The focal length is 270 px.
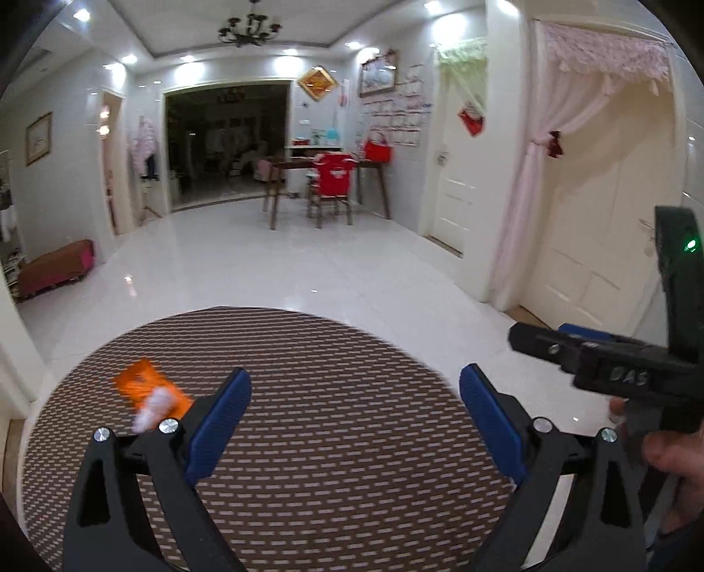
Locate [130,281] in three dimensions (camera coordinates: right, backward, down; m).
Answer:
(-1.939, -1.758, -0.107)

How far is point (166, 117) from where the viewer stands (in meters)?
2.80

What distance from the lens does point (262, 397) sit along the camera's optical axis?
9.53 inches

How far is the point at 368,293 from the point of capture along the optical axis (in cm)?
177.7

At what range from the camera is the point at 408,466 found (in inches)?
7.48

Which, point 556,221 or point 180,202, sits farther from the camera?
point 180,202

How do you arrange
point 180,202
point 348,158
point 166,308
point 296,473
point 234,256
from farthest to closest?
point 180,202, point 348,158, point 234,256, point 166,308, point 296,473

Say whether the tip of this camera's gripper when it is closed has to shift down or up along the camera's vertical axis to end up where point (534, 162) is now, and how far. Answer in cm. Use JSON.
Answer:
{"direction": "up", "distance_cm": 79.1}

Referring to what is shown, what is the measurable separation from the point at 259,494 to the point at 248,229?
9.772ft

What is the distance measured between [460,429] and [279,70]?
484.1cm

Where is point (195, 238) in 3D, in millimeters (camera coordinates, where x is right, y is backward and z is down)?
(-1755, -2581, -615)

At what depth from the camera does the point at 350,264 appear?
2.12 metres

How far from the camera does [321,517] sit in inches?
5.92

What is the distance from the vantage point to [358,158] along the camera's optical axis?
3.11 meters

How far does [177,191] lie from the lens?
385.8 cm

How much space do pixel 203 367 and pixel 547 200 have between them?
1859mm

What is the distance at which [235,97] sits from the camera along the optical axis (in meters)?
3.61

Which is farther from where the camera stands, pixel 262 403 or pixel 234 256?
pixel 234 256

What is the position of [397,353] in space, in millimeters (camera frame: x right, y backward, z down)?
(49, -305, 69)

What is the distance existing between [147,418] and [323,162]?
2723 mm

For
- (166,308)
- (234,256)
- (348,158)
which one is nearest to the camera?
(166,308)

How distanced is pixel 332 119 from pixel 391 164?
1.77 metres

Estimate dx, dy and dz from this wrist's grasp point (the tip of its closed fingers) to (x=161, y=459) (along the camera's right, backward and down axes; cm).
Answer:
(-5.1, 8.2, 1.0)

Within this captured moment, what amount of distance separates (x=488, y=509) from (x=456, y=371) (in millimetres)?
1155

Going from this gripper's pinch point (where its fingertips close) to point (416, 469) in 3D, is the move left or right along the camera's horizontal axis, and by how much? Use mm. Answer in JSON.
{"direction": "right", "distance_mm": 51}

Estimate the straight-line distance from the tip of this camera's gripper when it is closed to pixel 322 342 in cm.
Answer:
19.0

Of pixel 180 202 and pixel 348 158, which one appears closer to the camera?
pixel 348 158
